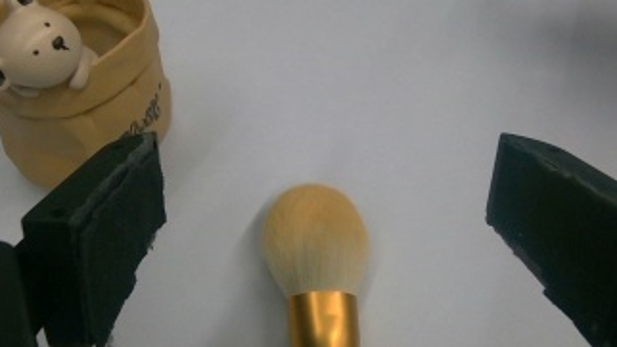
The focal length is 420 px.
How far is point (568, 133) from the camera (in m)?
0.27
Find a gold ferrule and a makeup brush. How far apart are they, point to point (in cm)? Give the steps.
Gold ferrule: at (324, 326), depth ≈ 16.0 cm
Makeup brush: at (315, 234), depth ≈ 17.3 cm
Gap across the image ≈ 3.2 cm
Depth gap = 17.3 − 16.0 = 1.3 cm
Distance = √(gap across the image² + depth gap²) = √(3.2² + 1.3²) = 3.5 cm
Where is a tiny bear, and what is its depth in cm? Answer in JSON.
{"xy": [43, 56], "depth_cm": 13.8}
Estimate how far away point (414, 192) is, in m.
0.23
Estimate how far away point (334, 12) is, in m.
0.33
